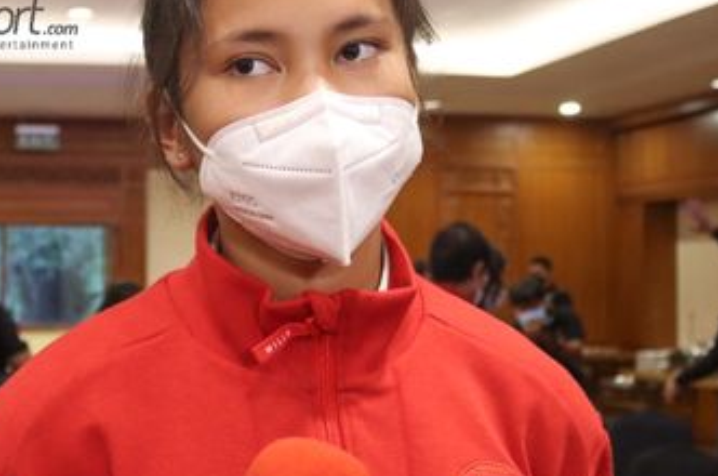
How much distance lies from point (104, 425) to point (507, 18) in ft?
34.6

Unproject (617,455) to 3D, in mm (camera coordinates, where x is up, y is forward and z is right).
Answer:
(-867, 6166, 1027)

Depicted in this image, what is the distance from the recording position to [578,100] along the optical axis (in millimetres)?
14094

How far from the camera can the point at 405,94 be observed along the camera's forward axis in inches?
45.4

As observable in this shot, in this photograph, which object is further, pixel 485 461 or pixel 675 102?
pixel 675 102

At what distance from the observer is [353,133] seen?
1107 mm

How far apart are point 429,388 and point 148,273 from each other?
13.8 m

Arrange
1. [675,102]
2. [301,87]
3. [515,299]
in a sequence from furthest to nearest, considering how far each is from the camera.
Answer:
[675,102], [515,299], [301,87]

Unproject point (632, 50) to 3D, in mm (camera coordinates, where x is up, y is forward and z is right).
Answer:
(1361, 11183, 1980)

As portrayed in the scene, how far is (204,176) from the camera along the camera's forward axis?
1134 millimetres

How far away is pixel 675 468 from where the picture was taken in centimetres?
537

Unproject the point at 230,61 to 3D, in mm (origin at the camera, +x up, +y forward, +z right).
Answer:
(130, 1108, -95)

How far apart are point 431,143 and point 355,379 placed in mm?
293

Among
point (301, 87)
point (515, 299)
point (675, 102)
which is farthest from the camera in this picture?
point (675, 102)

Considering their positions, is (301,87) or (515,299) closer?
(301,87)

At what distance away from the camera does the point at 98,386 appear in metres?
1.13

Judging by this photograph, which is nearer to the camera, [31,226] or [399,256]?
[399,256]

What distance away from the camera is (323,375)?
1.13 m

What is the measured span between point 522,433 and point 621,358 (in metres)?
13.2

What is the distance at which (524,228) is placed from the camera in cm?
1532

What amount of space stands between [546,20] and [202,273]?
34.5 ft

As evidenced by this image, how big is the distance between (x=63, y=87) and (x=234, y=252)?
37.4ft

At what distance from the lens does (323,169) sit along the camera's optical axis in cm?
109
